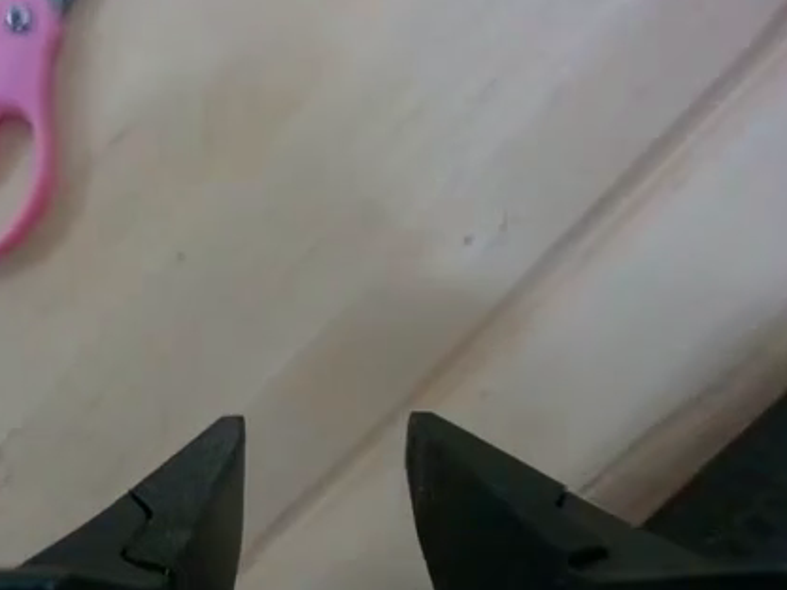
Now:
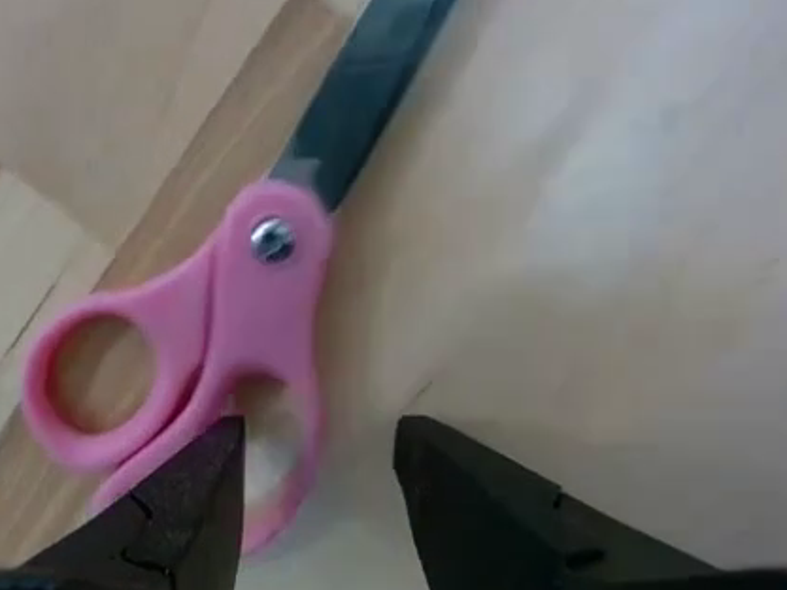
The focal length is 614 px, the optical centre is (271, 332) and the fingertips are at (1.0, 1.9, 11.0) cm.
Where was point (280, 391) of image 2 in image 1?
[26, 132]
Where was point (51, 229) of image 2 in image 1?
out of view
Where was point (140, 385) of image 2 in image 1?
out of view
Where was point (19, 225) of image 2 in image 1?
out of view
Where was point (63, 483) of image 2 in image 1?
out of view
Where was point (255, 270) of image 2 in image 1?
[9, 37]
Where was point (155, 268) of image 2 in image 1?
out of view
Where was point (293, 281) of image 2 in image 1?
[33, 46]
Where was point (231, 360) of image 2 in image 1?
out of view
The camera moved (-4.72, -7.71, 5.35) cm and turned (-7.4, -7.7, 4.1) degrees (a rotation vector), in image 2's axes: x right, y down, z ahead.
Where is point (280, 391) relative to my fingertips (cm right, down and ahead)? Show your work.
Same point in image 1: (26, 132)
Lens distortion: small
With the camera's turn undone = (26, 132) rotated by (7.4, 7.7, -4.1) degrees = (92, 67)
Parallax in y = 67 - 391 = -324 px
Pixels from centre = 67 - 332 = -265 px
Depth = (focal length * move down - pixels from centre * move ahead) / parallax = (614 * (-7.71) - (-265) * 5.35) / (-324) = (-4733.94 - (-1417.75)) / (-324) = -3316.19 / (-324) = 10.2 cm
Right of the camera = (x - centre x) * depth / focal length = (280 - 271) * 10.2 / 614 = 0.1 cm
Down from the camera = (y - centre y) * depth / focal length = (391 - 332) * 10.2 / 614 = 1.0 cm
From the fingertips = (right, down, depth) - fingertips = (0.1, 1.0, 10.2) - (1.0, 1.9, 11.0) = (-0.9, -0.9, -0.8) cm
If I closed now, would that point be between the fingertips? maybe
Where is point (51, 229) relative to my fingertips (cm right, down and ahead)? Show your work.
Same point in image 1: out of view, so can't triangulate
Depth: about 10.0 cm
Right of the camera = (x - centre x) * depth / focal length = (51 - 271) * 10.0 / 614 = -3.6 cm
Down from the camera = (y - centre y) * depth / focal length = (229 - 332) * 10.0 / 614 = -1.7 cm
From the fingertips = (right, down, depth) - fingertips = (-3.6, -1.7, 10.0) - (1.0, 1.9, 11.0) = (-4.6, -3.6, -1.0) cm
If I closed now, would that point be between the fingertips? no
